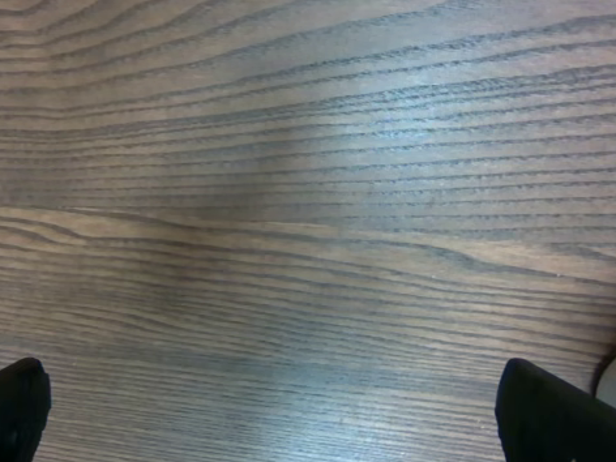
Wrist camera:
Prompt: i need the depth for pixel <317, 445>
[cm] Number only.
Response: 22.9

Prompt: i need the depth for pixel <544, 122>
[cm] Number only.
Response: 20.3

Prompt: i need the depth for pixel <576, 253>
[cm] Number only.
Response: 21.3

Prompt: i need the depth for pixel <64, 129>
[cm] Number only.
Response: 20.3

Prompt: i need the depth for pixel <283, 300>
[cm] Number only.
Response: 21.6

Prompt: i need the depth for pixel <457, 300>
[cm] Number only.
Response: 21.6

Prompt: Could you estimate how far pixel <158, 259> is from the camera, in cm? Number only.
Response: 21.3

